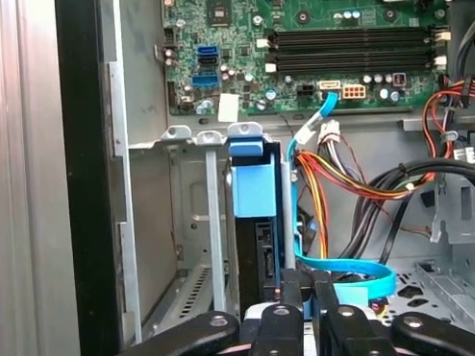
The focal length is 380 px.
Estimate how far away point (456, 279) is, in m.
0.332
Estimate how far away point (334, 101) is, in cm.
29.5
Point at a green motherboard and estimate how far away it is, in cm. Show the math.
Location: (277, 21)
Edge pixels: (163, 13), (445, 8)
Span in pixels = √((445 - 163)² + (13 - 8)²) = 282 px
Actual span ≈ 24.9 cm
Distance from the camera = focal length × actual span / span in pixels = 380 × 24.9 / 282 = 33.6 cm
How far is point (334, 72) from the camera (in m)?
0.332
